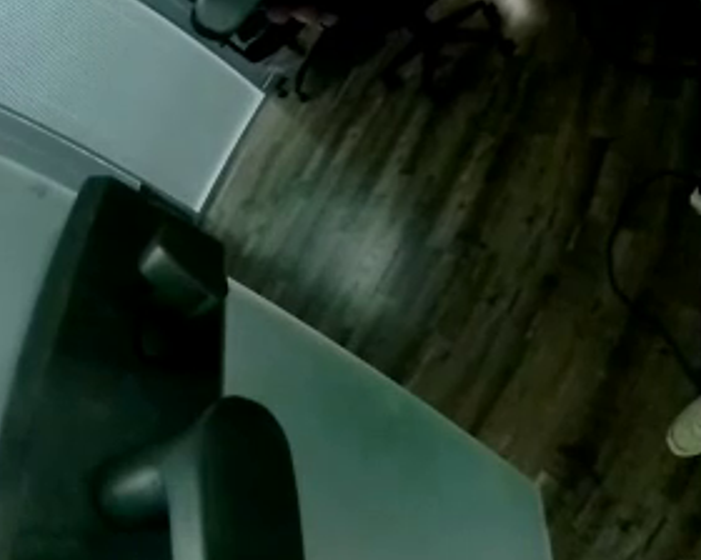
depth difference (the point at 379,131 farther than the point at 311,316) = 0.31 metres
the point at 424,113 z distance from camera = 1.68 metres
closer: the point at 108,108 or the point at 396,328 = the point at 396,328
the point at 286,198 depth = 2.04 metres
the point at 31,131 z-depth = 1.84 metres
